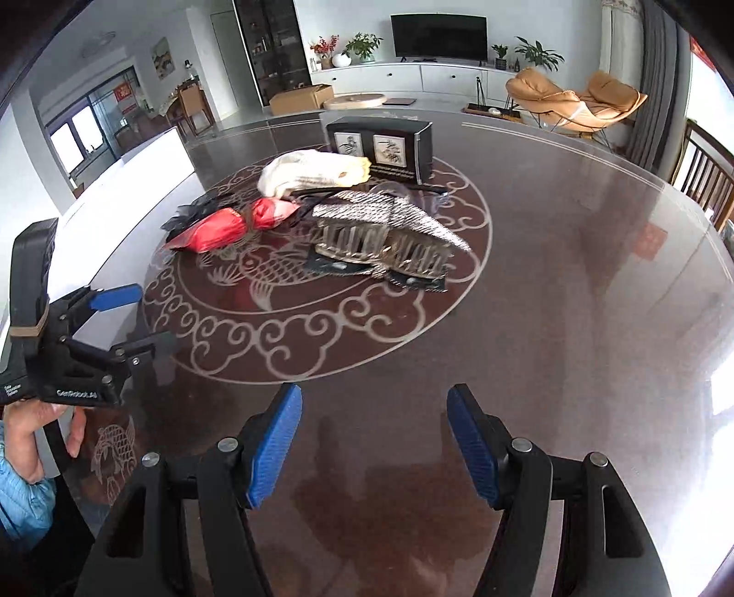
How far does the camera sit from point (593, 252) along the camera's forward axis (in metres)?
0.18

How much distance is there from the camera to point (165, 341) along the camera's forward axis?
158 millimetres

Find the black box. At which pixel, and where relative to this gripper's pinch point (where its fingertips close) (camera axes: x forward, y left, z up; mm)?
(381, 149), offset (100, -8, 190)

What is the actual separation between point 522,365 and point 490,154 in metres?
0.28

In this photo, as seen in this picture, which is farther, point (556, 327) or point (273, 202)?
point (273, 202)

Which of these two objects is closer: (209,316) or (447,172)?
(209,316)

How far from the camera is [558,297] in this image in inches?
6.36

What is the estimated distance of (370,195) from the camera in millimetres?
145

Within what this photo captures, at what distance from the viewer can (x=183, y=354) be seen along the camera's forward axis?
0.17 meters

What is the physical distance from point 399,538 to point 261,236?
9.75 inches

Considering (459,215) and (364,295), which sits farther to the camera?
(459,215)

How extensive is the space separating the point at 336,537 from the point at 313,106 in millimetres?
3053

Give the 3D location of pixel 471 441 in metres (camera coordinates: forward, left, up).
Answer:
(0.084, -0.033, -0.042)

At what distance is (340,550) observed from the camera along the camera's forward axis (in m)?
0.10

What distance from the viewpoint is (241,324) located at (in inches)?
7.14

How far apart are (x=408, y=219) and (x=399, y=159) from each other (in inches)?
4.82

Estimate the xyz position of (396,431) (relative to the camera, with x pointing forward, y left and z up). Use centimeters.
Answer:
(13.2, -1.2, -5.8)

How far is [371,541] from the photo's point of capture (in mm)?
101
